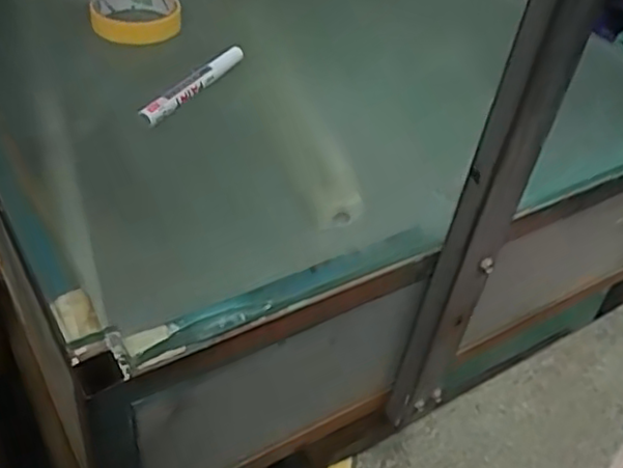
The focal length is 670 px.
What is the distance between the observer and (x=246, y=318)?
1.348 ft

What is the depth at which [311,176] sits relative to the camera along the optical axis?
2.327ft

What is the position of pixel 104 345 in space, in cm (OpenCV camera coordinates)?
(-12.1, 6.4, 38.7)

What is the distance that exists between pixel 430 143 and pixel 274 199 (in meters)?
0.174

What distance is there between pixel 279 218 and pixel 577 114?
0.307 m

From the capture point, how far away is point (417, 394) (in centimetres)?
57.7

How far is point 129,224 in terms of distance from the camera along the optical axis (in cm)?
68.1

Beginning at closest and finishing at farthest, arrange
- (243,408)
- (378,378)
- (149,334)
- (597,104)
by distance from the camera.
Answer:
(149,334) < (243,408) < (378,378) < (597,104)

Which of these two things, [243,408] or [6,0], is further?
[6,0]

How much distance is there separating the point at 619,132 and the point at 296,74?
30.1 cm

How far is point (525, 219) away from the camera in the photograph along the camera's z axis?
1.813 ft

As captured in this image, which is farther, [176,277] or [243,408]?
[176,277]

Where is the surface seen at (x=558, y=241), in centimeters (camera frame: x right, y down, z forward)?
(22.7, 0.6, 64.0)

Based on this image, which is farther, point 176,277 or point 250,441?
point 176,277

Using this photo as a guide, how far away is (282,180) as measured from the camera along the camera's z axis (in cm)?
70.6

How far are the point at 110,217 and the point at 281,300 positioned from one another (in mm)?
322

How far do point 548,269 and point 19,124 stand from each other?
1.775 ft

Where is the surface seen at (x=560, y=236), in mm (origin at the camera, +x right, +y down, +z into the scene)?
(228, 1, 637)

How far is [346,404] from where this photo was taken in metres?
0.562

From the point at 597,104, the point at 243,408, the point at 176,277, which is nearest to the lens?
the point at 243,408

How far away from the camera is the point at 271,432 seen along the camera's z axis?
1.714ft

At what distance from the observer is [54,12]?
75.9cm

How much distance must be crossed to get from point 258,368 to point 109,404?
0.113 m
